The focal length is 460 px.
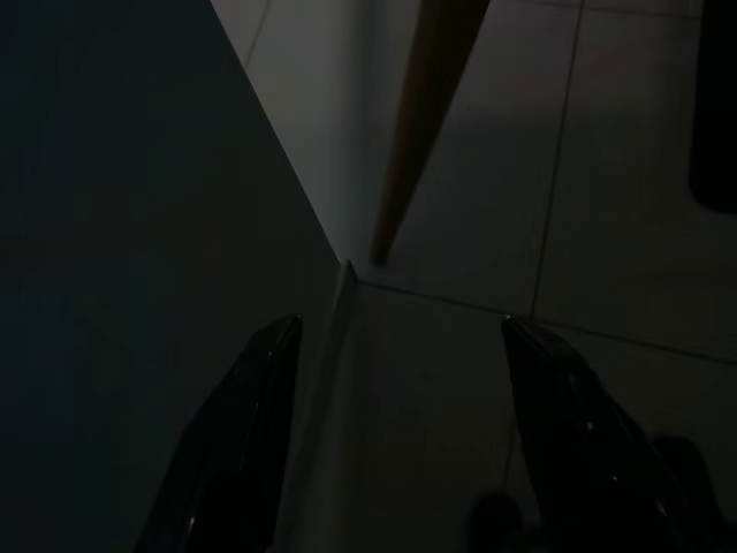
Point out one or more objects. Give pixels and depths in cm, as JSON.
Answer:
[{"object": "table leg", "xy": [420, 128], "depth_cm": 44.8}]

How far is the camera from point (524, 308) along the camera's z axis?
715 mm

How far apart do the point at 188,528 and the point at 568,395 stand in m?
0.063

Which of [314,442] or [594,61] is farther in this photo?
[594,61]

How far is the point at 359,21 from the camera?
2.864ft

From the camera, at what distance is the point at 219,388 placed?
82 mm

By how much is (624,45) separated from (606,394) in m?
0.970

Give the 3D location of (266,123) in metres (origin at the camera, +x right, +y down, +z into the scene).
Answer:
(-0.074, -0.107, 0.323)

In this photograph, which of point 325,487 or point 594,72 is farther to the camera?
point 594,72

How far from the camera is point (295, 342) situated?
0.341 feet

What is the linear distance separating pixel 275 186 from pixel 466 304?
44.0cm

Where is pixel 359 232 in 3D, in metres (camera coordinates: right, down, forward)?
(-0.020, -0.074, 0.770)

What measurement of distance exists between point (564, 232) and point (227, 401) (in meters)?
0.751

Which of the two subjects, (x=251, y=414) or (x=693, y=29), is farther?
(x=693, y=29)

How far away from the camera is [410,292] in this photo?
73.5cm

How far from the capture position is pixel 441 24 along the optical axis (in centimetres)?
34.4

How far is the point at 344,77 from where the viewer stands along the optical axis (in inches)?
33.47

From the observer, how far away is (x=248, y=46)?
890mm
